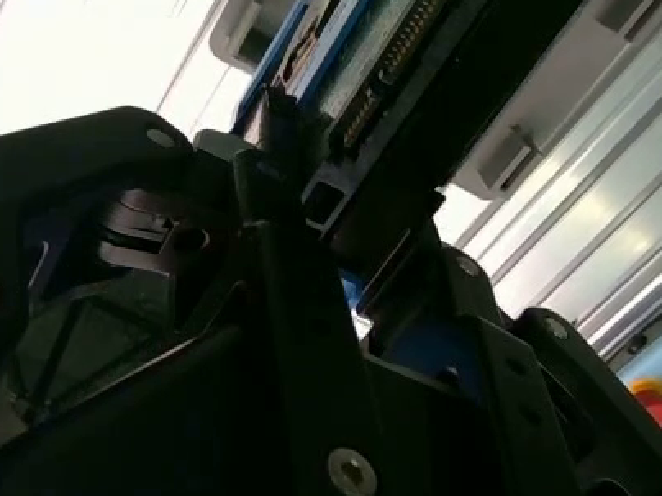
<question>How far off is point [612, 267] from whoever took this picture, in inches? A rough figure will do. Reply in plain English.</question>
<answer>The camera sees point [612, 267] at a depth of 19 inches.</answer>
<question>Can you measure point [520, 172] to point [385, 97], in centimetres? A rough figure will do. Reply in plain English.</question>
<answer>The straight-line distance between point [520, 172] and point [385, 97] is 29 centimetres.</answer>
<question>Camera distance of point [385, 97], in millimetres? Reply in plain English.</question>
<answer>Point [385, 97] lies at roughly 122 millimetres from the camera.</answer>
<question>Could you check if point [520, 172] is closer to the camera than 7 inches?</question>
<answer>no</answer>
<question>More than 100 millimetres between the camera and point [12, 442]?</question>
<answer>no</answer>
